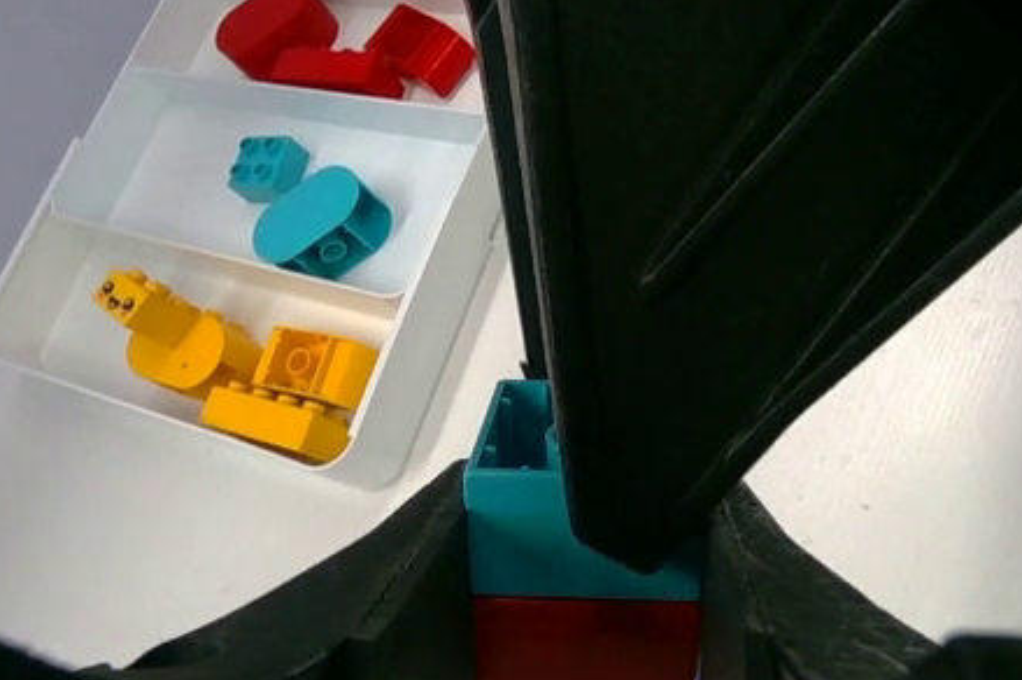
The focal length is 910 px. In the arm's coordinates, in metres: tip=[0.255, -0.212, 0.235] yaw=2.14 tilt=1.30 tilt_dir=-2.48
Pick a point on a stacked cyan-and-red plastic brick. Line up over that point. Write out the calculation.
Stacked cyan-and-red plastic brick: at (562, 539)
Where the gripper would land: (583, 486)
Error right in the image ≈ 0.007 m (as if seen from straight overhead; perspective puts the point's pixel left of the landing spot)
Error up in the image ≈ -0.015 m
Image right, in the arm's axes = (cos(yaw), sin(yaw)) = (cos(2.14), sin(2.14)) = (-0.539, 0.842)
Image up, in the arm's axes = (-sin(yaw), cos(yaw)) = (-0.842, -0.539)
Move = error right · image right + error up · image up = 0.007 · (-0.539, 0.842) + (-0.015) · (-0.842, -0.539) = (0.009, 0.014) m
Goal = tip + move = (0.255, -0.212) + (0.009, 0.014) = (0.264, -0.198) m
Distance to move = √(0.009² + 0.014²) = 0.017 m
Lined up before the move (within 0.02 m)? 0.017 < 0.02, so yes
